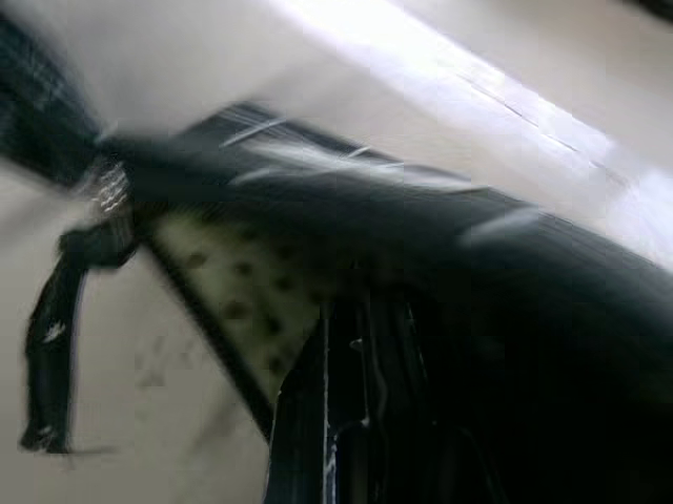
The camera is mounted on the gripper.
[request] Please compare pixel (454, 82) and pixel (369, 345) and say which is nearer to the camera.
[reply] Pixel (369, 345)
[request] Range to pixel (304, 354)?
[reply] 7.1cm
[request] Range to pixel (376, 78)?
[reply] 22.9cm
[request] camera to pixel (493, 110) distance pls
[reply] 22.4cm
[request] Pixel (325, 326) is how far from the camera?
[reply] 7.3cm
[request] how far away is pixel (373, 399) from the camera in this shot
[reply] 6.1cm
